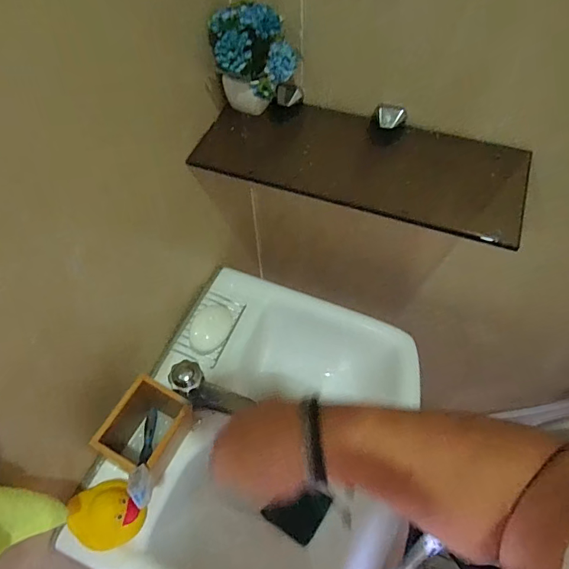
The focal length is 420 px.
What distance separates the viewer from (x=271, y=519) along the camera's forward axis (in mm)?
586

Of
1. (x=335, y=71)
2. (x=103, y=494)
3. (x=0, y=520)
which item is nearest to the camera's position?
(x=0, y=520)

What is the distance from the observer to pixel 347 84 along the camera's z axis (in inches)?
20.41

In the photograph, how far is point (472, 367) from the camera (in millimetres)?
895

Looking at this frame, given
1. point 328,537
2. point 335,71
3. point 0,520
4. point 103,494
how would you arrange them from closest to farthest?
point 0,520
point 103,494
point 335,71
point 328,537

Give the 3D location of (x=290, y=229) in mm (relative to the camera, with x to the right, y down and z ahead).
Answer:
(11, -100, 767)

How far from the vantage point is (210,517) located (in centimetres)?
57.6

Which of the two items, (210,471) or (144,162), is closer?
(144,162)

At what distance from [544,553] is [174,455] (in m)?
0.414

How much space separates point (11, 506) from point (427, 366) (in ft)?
2.571

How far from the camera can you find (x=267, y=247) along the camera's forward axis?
833mm

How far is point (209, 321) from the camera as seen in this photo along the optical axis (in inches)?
24.44

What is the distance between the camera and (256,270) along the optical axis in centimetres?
90.4

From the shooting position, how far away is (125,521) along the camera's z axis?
1.439 ft

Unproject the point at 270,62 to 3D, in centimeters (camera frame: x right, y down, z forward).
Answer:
(-1.5, -24.0, 45.5)

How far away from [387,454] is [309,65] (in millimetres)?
444

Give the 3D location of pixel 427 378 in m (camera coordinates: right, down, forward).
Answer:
(0.312, 0.206, 0.915)

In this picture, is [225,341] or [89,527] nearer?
[89,527]

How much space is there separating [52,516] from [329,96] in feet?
1.801

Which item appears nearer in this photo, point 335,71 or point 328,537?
point 335,71

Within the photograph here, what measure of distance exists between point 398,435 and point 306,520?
37.1 centimetres

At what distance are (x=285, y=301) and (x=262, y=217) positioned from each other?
7.09 inches

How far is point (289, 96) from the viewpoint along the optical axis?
0.539 metres
